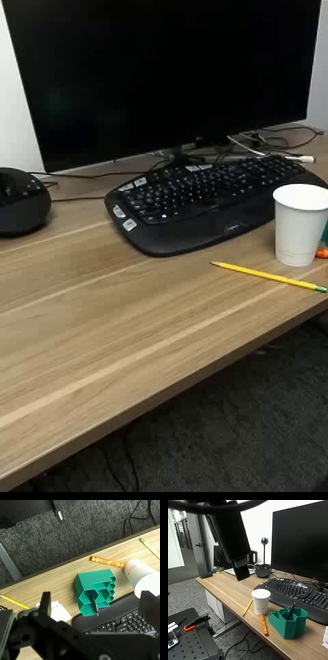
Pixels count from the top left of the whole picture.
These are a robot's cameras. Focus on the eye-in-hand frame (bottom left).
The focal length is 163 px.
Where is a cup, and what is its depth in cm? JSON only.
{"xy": [136, 572], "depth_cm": 46.8}
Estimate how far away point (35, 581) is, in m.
0.533
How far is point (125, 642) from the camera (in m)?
0.089
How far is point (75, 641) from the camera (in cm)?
8.2
